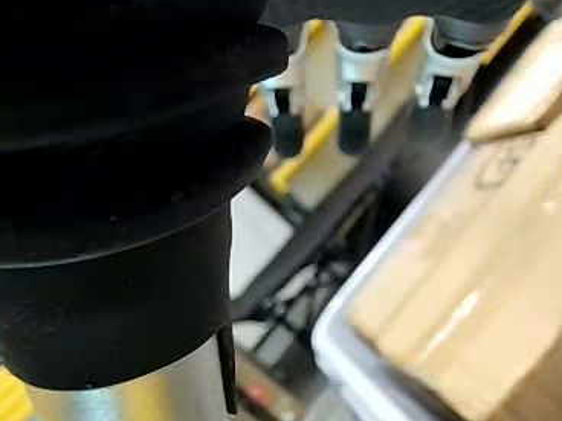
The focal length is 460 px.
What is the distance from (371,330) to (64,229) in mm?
386

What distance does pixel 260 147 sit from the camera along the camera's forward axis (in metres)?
0.067

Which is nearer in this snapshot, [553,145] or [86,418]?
[86,418]

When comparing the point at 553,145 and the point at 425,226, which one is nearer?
the point at 553,145

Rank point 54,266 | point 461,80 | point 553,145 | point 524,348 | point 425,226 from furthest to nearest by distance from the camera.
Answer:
point 425,226 → point 553,145 → point 524,348 → point 461,80 → point 54,266

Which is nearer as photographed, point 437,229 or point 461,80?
point 461,80

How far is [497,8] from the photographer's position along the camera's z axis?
93 mm

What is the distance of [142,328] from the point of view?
6.3 centimetres

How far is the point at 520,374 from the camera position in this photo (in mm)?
219

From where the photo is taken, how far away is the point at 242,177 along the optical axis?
0.063 m

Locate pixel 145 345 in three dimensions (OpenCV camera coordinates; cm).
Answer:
(-1.8, 1.8, 6.4)

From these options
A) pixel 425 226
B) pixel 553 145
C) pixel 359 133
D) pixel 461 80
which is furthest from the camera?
pixel 425 226

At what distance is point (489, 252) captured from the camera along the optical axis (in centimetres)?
31.6

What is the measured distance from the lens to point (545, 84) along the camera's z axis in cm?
47.4

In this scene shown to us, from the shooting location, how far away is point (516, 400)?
0.217 metres

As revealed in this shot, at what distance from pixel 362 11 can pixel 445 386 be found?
21.5 cm

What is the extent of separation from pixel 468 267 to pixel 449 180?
23.9 cm

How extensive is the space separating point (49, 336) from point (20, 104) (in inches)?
1.19

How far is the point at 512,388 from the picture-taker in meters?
0.217

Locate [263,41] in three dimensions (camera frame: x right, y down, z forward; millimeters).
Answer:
(-2, -22, 61)

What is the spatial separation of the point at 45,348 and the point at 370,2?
8.2 cm

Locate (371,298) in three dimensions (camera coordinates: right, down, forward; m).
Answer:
(0.093, 0.090, 0.473)

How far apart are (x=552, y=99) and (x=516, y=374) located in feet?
1.049
